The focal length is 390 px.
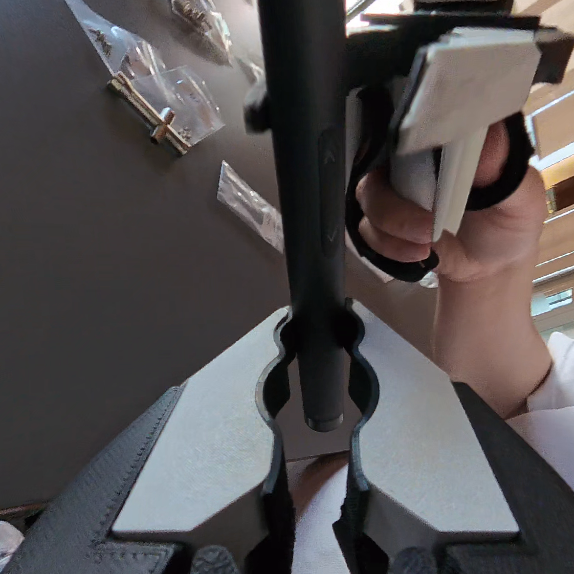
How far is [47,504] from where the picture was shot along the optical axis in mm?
120

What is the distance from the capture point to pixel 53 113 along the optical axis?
192 millimetres

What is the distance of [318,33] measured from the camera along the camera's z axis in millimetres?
78

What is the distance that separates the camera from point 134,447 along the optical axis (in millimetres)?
78

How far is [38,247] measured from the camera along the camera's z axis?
15.8 centimetres

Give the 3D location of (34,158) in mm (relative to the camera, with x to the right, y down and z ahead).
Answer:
(-97, -46, 174)

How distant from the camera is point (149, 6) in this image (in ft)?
0.967

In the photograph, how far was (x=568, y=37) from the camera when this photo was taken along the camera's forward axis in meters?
0.121

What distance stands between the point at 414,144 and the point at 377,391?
0.053 meters

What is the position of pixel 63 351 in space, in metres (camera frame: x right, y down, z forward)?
(-0.078, 0.026, 0.145)

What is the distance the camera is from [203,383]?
0.096 meters

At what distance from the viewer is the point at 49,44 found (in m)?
0.208

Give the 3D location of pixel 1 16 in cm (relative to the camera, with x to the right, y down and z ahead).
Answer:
(-11.4, -10.6, 19.3)
